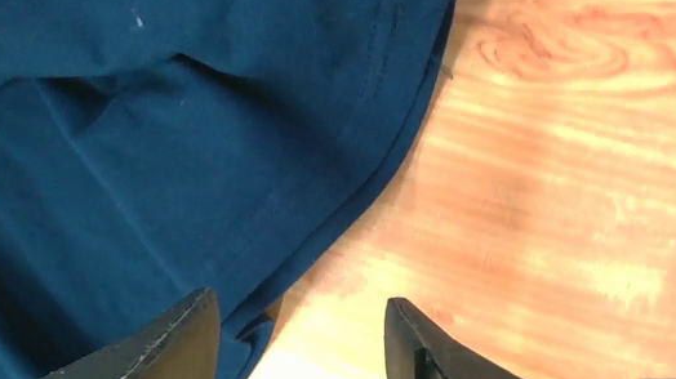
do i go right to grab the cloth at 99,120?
no
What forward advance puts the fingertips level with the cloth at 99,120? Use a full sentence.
The forward offset of the cloth at 99,120 from the gripper's fingertips along the approach axis is 9.4 centimeters.
